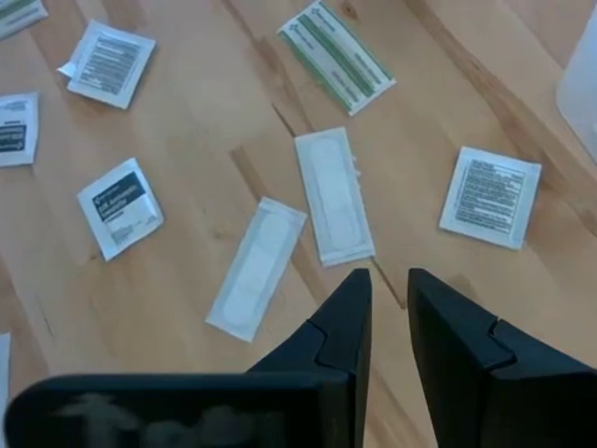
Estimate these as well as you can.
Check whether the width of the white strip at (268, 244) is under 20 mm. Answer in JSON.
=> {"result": false}
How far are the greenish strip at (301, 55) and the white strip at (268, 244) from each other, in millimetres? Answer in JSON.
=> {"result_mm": 136}
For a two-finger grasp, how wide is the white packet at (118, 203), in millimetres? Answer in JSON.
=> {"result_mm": 50}
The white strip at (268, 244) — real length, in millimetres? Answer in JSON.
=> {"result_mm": 89}
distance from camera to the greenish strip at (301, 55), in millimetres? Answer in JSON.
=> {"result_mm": 287}
